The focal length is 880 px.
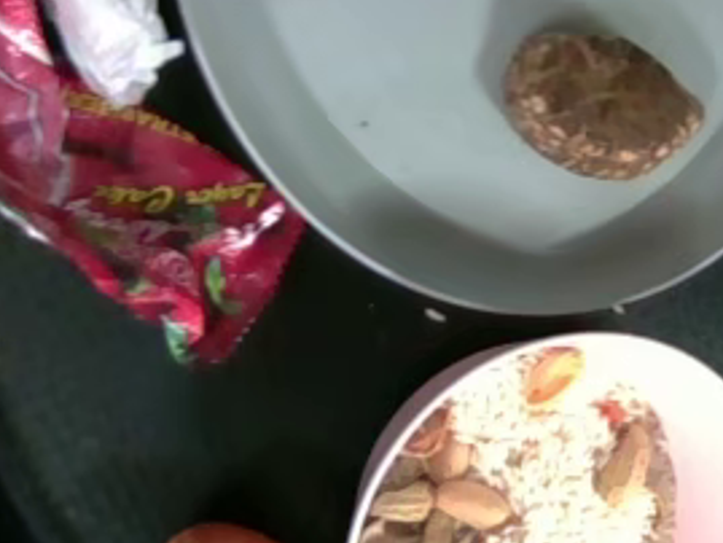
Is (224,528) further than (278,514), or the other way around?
(278,514)

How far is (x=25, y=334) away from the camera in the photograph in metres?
0.23

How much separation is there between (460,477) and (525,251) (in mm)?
65

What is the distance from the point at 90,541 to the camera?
9.29 inches

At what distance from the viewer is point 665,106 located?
0.22 metres

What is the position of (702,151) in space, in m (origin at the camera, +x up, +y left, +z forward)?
(0.036, -0.101, 0.249)

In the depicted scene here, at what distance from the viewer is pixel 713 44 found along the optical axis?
24.7cm

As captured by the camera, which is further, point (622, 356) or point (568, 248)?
point (568, 248)

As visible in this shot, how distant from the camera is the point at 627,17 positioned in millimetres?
242

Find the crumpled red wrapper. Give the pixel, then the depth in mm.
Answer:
(44,106), 204 mm

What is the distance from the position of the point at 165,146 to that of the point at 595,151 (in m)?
0.11

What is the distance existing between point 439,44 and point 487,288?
6.5 centimetres

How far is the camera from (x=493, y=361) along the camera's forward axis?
0.20 metres

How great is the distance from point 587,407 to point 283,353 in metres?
0.09

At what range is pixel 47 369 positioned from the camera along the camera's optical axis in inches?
9.05

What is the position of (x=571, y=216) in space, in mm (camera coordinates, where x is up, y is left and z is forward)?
(16, -60, 246)

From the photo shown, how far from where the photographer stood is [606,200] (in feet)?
0.81
